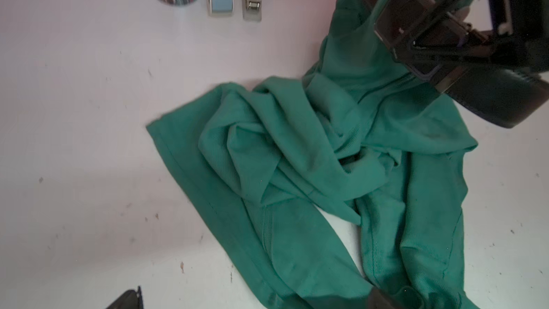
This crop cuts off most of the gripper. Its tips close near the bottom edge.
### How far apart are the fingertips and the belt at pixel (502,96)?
21.5 centimeters.

